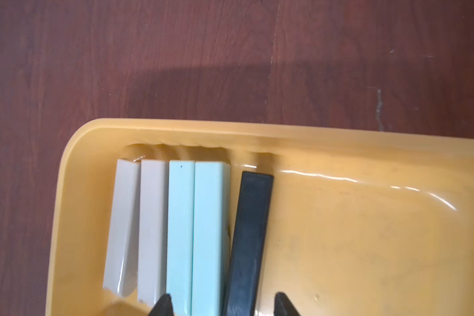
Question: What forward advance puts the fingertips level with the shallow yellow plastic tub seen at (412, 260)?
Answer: Approx. 7.4 centimeters.

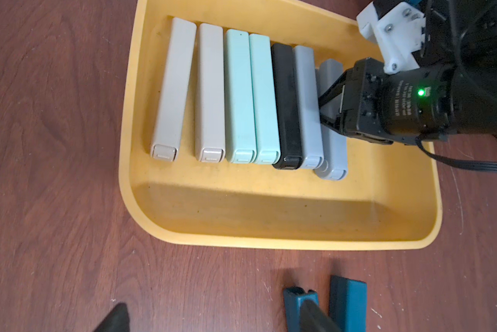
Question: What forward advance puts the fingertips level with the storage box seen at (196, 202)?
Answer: Approx. 16.4 centimeters.

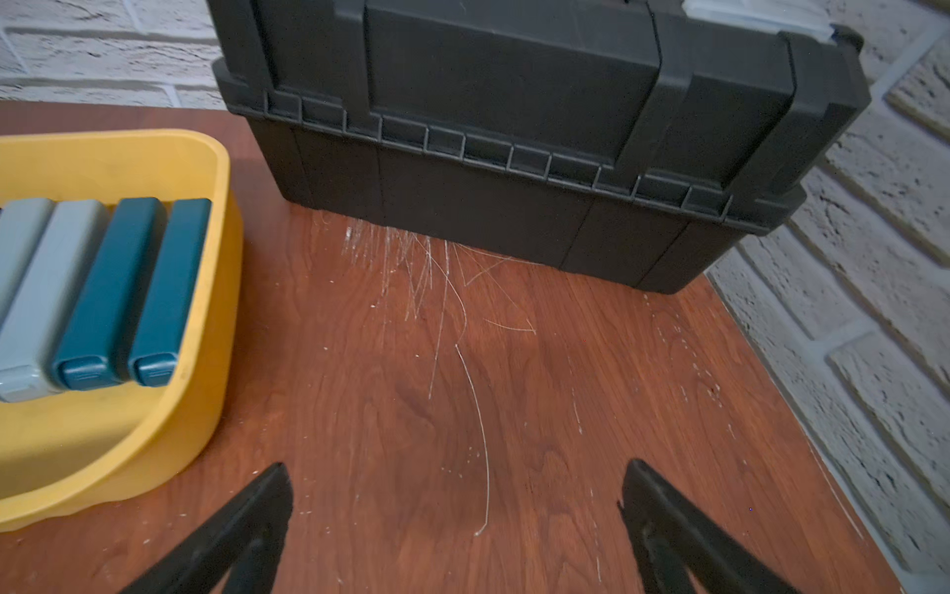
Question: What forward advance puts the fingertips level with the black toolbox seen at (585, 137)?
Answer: Approx. 16.8 centimeters.

